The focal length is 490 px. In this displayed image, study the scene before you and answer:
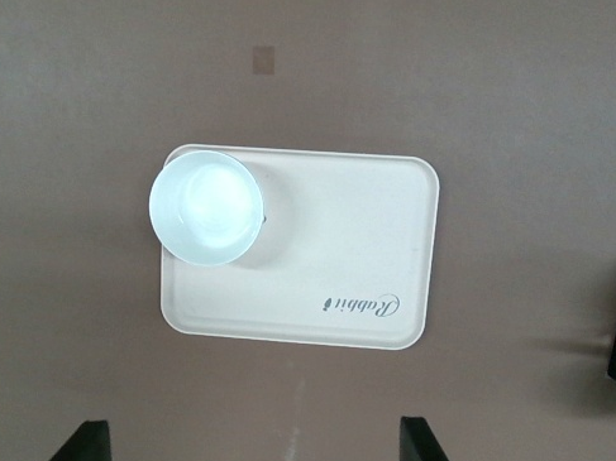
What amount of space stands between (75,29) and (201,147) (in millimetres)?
193

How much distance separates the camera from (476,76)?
0.534 metres

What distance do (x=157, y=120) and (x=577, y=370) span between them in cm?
56.1

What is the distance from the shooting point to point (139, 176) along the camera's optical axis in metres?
0.560

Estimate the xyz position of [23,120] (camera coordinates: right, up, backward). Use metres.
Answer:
(-0.330, 0.128, -0.556)

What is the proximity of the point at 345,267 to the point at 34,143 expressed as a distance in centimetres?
38.9

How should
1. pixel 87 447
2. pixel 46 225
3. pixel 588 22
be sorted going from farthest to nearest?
1. pixel 46 225
2. pixel 588 22
3. pixel 87 447

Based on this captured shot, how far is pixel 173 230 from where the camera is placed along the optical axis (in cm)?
52.3

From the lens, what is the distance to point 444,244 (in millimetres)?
558

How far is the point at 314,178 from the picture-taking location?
0.551 meters

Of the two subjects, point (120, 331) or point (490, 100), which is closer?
point (490, 100)

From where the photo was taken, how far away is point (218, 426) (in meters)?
0.596

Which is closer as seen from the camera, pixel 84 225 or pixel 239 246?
pixel 239 246

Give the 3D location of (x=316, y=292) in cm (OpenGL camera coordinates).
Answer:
(1.0, -7.2, -56.7)

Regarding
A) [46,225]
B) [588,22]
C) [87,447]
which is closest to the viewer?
[87,447]

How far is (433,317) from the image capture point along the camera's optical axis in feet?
1.868

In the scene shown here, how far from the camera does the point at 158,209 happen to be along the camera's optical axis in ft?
1.663

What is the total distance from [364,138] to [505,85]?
15.8 centimetres

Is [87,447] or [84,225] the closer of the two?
[87,447]

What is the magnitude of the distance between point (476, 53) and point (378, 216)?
0.659ft

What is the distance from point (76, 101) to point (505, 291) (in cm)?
53.4

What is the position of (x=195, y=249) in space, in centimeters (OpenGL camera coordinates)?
(-12.4, -2.1, -53.4)

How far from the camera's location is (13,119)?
556mm
